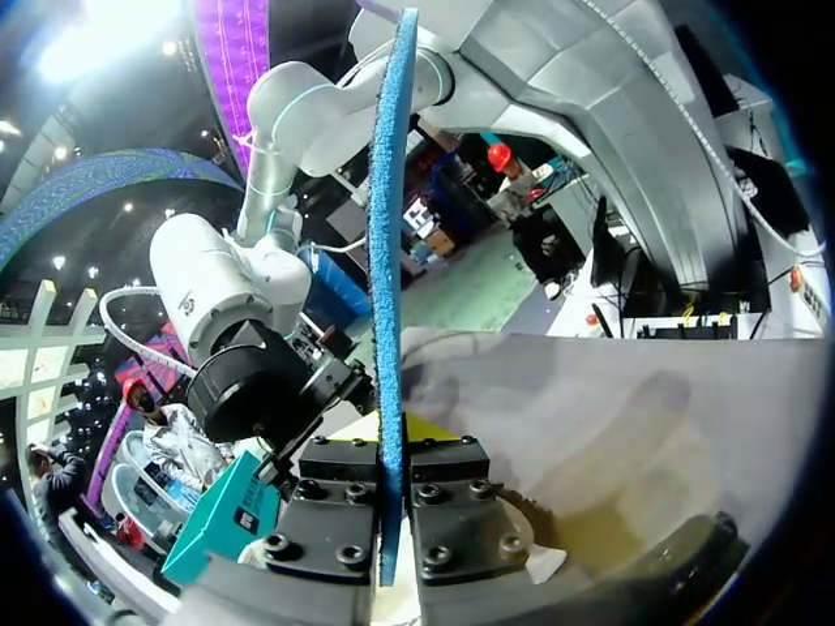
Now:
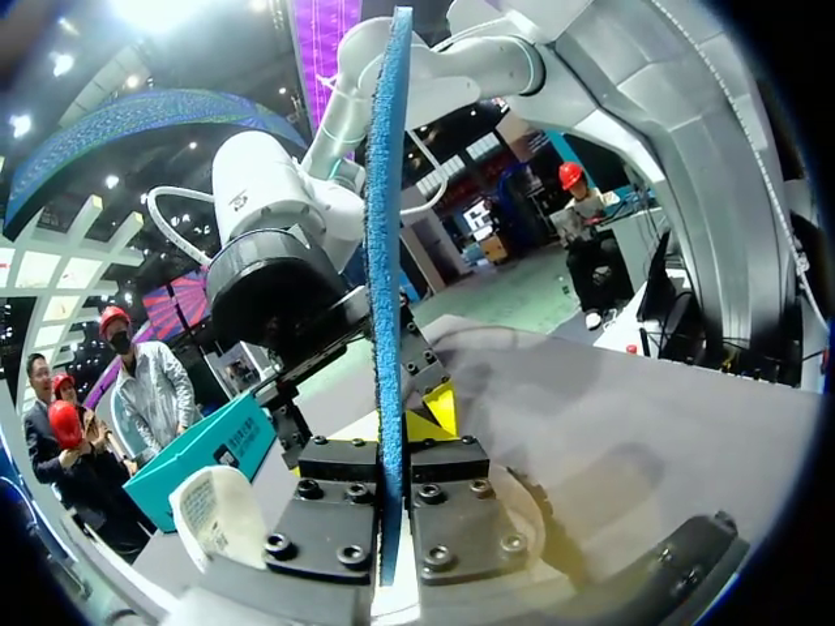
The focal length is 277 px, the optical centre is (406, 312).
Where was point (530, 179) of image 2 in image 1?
[461, 167]
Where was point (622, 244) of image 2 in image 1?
[563, 215]
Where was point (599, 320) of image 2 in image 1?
[558, 288]
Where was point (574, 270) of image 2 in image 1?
[522, 247]
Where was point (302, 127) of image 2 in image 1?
[229, 166]
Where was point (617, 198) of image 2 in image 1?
[550, 169]
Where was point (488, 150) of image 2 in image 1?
[414, 147]
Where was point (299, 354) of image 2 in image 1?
[287, 430]
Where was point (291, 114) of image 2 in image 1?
[216, 155]
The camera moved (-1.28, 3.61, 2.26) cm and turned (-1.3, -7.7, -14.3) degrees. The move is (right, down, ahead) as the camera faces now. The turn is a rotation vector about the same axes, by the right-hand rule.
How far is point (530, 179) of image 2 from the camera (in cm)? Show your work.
Same point in image 1: (461, 167)
Lens distortion: too large to triangulate
Depth by eye ≈ 426.8 cm
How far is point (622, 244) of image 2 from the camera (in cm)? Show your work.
Same point in image 1: (563, 215)
Lens distortion: too large to triangulate
Depth by eye ≈ 80.7 cm
